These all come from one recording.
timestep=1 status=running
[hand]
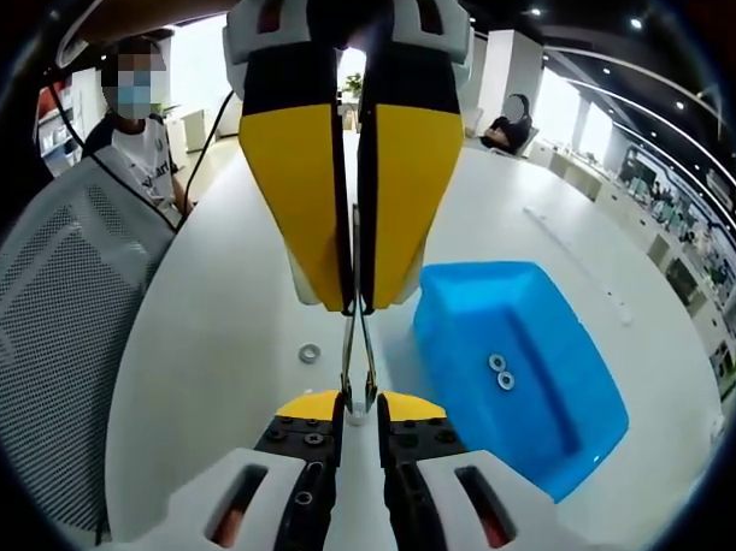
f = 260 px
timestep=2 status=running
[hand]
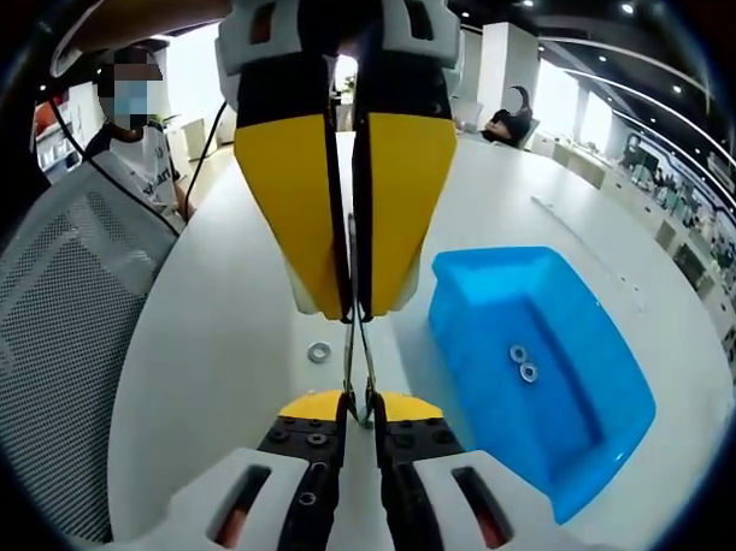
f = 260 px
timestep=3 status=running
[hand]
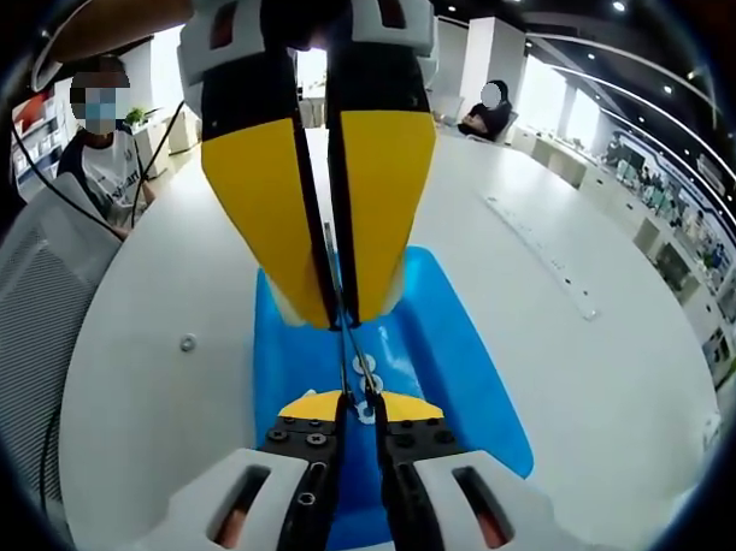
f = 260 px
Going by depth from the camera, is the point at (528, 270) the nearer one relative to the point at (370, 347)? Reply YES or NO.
NO
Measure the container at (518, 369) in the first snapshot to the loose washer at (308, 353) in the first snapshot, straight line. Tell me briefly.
I get 163 millimetres.
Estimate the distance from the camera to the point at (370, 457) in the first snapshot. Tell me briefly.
Close to 120 millimetres.
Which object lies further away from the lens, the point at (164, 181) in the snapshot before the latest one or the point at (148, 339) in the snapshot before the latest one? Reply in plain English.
Farther: the point at (164, 181) in the snapshot before the latest one
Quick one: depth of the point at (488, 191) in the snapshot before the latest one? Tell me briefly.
I'd estimate 383 millimetres.
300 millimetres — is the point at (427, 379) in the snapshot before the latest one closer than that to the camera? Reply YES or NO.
YES
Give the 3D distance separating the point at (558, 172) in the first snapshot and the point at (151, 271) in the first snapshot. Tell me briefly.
Straight line: 3375 millimetres.
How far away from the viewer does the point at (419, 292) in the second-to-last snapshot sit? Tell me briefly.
Estimated at 204 millimetres.
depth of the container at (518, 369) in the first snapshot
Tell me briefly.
168 millimetres.
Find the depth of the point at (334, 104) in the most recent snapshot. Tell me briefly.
44 millimetres or so.
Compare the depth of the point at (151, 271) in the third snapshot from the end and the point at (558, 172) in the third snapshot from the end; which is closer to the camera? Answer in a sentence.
The point at (151, 271) in the third snapshot from the end is nearer.
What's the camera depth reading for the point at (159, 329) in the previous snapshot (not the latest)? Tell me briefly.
I'd say 155 millimetres.
